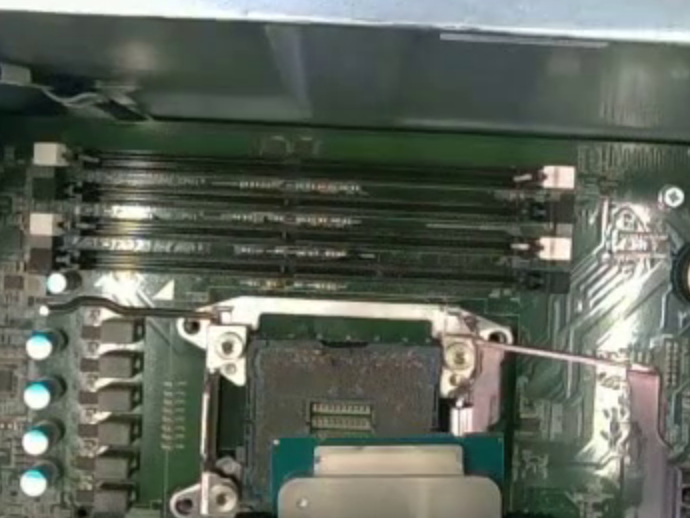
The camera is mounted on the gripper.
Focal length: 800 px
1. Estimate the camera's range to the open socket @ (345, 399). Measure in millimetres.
244
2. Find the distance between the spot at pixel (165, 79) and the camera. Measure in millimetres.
207
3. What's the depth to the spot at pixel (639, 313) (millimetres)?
248
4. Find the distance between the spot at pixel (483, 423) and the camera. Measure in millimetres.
238
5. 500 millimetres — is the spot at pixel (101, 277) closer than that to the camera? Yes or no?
yes
